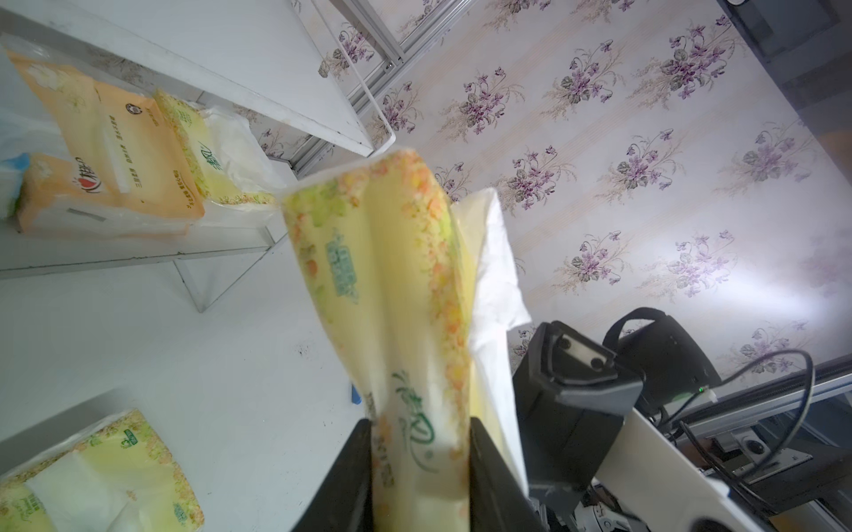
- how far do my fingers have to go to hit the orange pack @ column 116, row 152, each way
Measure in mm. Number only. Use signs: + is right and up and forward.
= -237, +55, +181
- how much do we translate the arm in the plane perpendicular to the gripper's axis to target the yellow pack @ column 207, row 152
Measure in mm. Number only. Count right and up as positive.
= -220, +44
